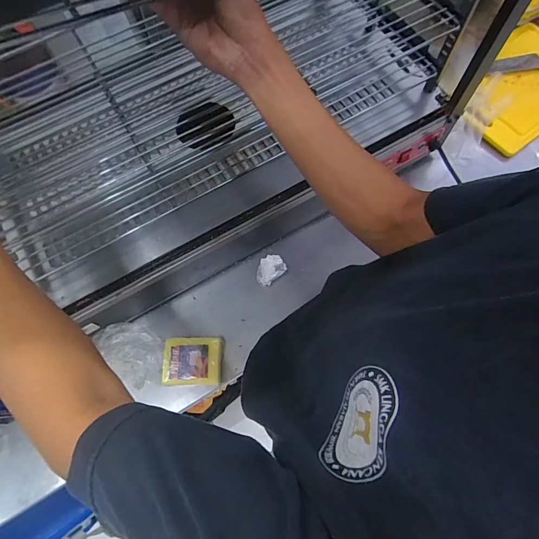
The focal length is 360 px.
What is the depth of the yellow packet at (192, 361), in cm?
65.6
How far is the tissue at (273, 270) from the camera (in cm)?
70.8
